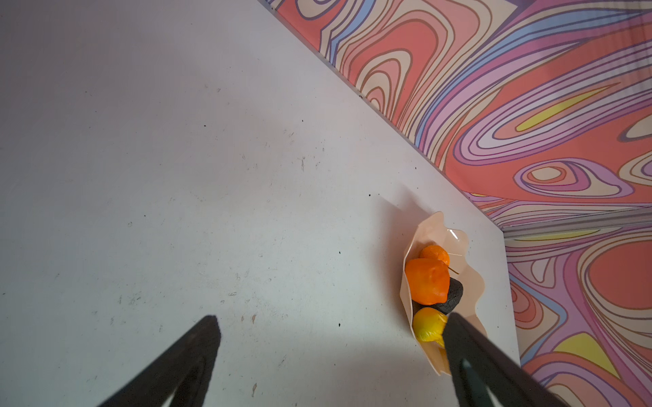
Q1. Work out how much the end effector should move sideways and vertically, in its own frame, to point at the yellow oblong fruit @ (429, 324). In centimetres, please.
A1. right: 15.9 and down: 23.0

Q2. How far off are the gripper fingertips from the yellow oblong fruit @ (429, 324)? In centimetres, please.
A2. 32.8

